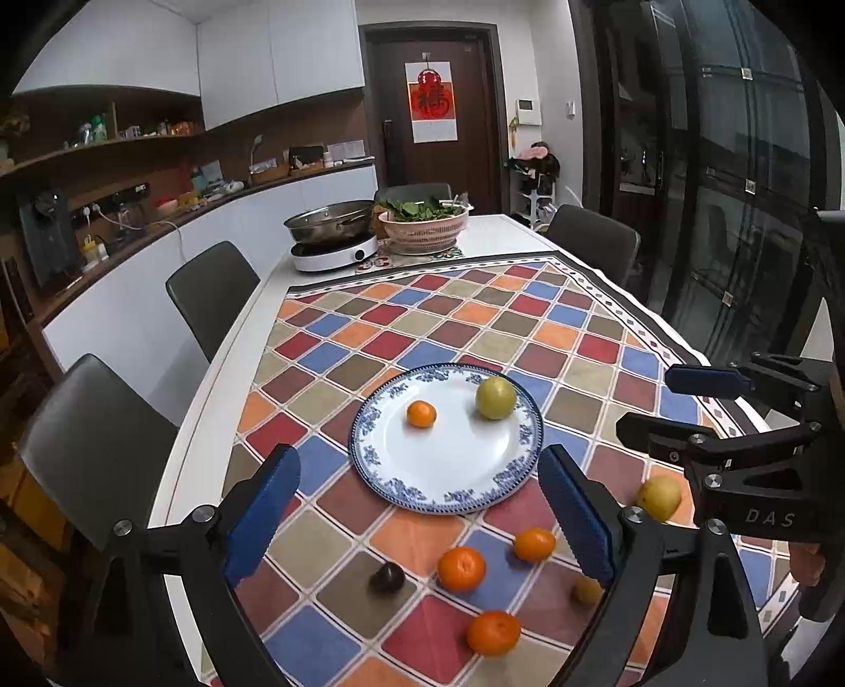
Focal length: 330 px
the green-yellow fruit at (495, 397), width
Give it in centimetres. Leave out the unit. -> 4.9
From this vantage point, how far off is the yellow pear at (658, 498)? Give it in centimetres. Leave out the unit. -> 21.8
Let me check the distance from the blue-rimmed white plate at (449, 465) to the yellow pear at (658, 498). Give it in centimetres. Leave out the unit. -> 21.8
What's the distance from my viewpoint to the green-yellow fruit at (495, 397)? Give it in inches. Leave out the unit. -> 13.9
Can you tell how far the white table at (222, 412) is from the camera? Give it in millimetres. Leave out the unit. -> 423
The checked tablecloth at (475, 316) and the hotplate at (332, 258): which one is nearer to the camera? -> checked tablecloth
